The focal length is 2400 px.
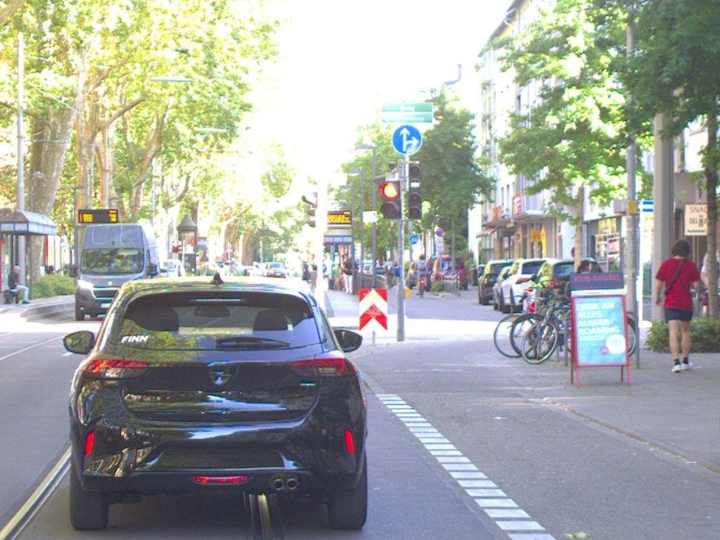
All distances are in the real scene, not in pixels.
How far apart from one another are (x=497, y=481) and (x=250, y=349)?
4.65m

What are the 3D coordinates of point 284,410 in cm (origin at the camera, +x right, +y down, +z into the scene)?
(-41, 75, 1289)

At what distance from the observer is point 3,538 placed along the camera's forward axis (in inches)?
525

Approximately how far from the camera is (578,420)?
2392cm

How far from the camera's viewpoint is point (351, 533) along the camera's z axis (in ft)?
44.1

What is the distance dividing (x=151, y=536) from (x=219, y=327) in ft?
4.20

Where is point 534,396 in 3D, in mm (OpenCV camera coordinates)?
(2000, 1443, 27580)

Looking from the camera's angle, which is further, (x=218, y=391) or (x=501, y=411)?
(x=501, y=411)

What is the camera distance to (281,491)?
1274 centimetres

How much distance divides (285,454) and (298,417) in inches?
8.3

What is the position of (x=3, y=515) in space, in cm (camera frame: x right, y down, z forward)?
(-216, 147, 1448)

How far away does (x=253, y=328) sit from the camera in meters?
13.1

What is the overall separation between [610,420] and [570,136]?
37.5 metres

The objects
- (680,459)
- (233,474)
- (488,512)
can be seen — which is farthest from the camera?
(680,459)

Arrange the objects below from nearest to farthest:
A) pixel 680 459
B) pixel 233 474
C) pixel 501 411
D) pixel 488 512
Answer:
1. pixel 233 474
2. pixel 488 512
3. pixel 680 459
4. pixel 501 411

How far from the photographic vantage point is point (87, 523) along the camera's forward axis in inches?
517

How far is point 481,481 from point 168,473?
16.0 feet

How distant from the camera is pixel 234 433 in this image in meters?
12.8

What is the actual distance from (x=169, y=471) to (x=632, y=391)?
1641cm

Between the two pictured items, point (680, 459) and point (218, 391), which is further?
point (680, 459)

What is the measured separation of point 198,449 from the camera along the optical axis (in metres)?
12.7

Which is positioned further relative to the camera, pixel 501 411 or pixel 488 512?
pixel 501 411

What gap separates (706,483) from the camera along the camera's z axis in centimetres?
1725
